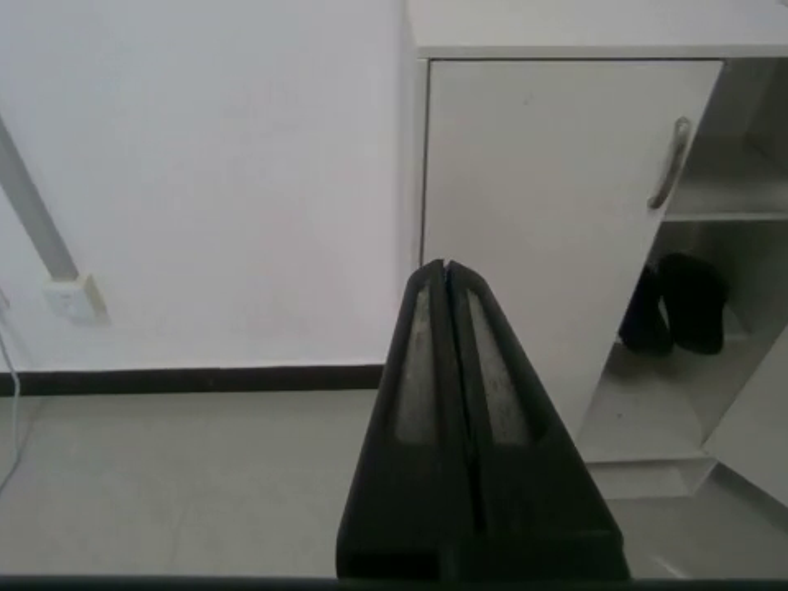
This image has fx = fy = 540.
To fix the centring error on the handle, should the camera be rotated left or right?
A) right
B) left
A
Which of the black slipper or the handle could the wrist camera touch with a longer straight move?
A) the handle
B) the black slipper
B
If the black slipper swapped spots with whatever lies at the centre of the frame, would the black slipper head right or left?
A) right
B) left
B
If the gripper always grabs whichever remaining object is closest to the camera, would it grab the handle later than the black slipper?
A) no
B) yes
A
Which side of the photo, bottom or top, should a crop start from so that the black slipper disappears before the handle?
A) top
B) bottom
B
